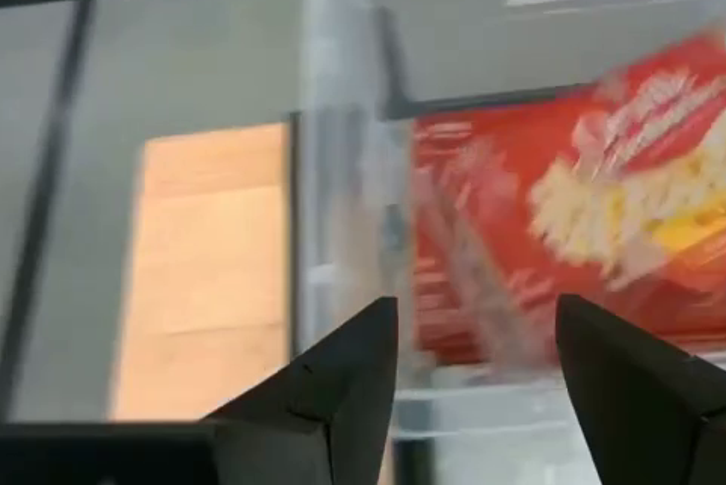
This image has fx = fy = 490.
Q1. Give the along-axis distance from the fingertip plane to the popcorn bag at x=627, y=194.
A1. 9.0 cm

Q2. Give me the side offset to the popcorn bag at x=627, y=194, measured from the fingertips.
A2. right 6.4 cm

